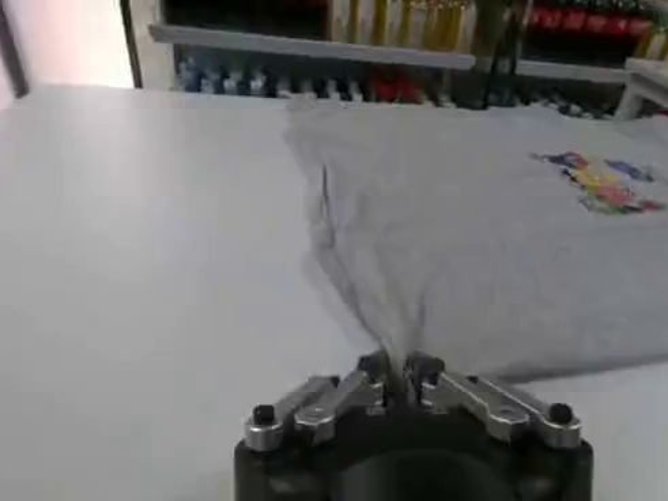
[INFO] nearer item, the spot at pixel x=263, y=29 vs the spot at pixel x=585, y=394: The spot at pixel x=585, y=394.
[INFO] spatial distance the spot at pixel x=433, y=173 to the spot at pixel x=487, y=296: 18.1 centimetres.
[INFO] the spot at pixel x=433, y=173 range from camera: 42.9 centimetres.
[INFO] camera range to the spot at pixel x=630, y=421: 20.9 centimetres.
[INFO] more distant of the spot at pixel x=210, y=247 / the spot at pixel x=101, y=94: The spot at pixel x=101, y=94.
